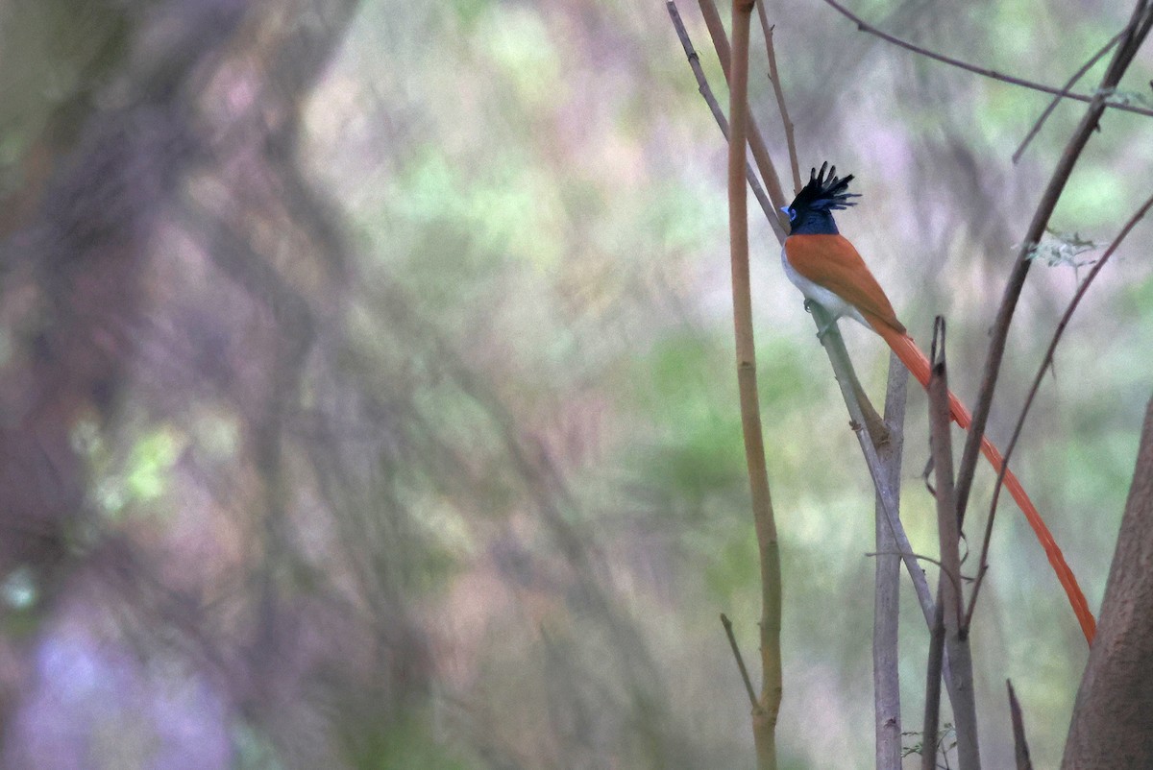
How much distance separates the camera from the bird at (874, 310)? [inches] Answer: 38.2 in.
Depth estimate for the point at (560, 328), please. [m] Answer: 1.322 m.
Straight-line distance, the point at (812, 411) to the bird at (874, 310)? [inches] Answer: 14.7 in.
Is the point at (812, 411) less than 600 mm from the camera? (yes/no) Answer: No.
